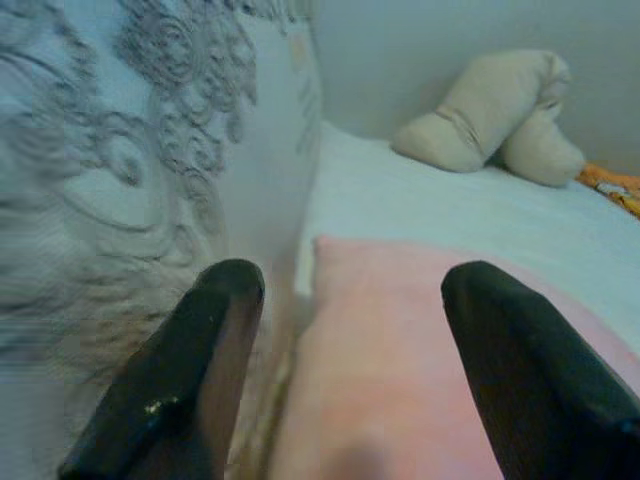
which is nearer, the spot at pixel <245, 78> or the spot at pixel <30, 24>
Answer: spot at pixel <30, 24>
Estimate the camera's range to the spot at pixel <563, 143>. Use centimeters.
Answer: 95.5
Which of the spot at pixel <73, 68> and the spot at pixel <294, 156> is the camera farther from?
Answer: spot at pixel <294, 156>
